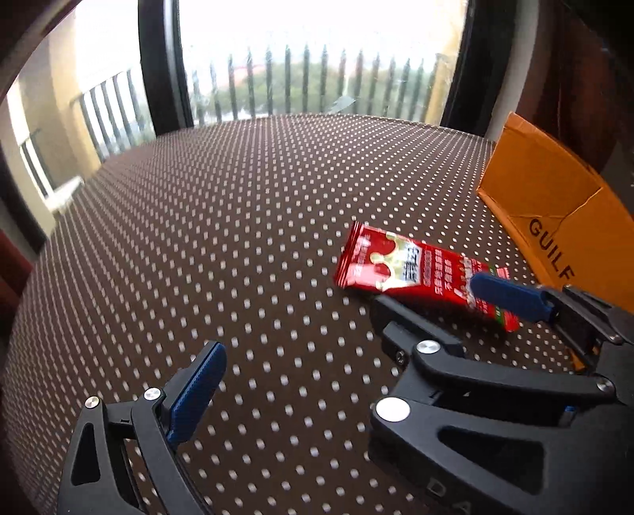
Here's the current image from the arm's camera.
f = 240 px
(1) Distance of the spot at pixel (235, 90) from the lens in inches? Round it.
Solution: The camera is separated from the spot at pixel (235, 90) by 17 inches.
(2) Less than 7 inches between the lens and the spot at pixel (251, 415)? (yes/no)
Solution: yes
(3) Distance of the spot at pixel (485, 109) from the lens in inches? Round it.
Solution: Along the camera's viewing axis, the spot at pixel (485, 109) is 18 inches out.
(4) Which one is farther, camera-wise: the spot at pixel (164, 90) or the spot at pixel (147, 291)?
Solution: Of the spot at pixel (164, 90) and the spot at pixel (147, 291), the more distant from the viewpoint is the spot at pixel (164, 90).
(5) distance camera the spot at pixel (278, 315)
(in inches) Round it.
Solution: The spot at pixel (278, 315) is at a depth of 5 inches.
(6) Estimate how far from the lens the spot at pixel (320, 369) is. (in inches) Round it.
Solution: Measured from the camera, the spot at pixel (320, 369) is 4 inches away.
